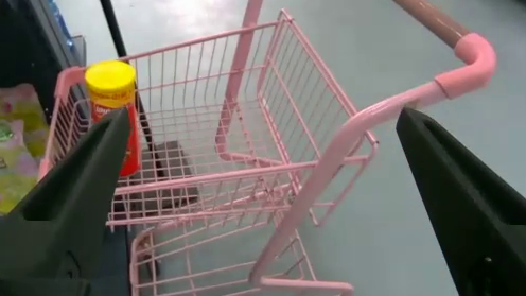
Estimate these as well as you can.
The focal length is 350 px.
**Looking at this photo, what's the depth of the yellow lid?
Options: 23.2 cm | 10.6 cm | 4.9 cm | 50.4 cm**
50.4 cm

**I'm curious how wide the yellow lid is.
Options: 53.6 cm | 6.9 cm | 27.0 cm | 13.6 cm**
6.9 cm

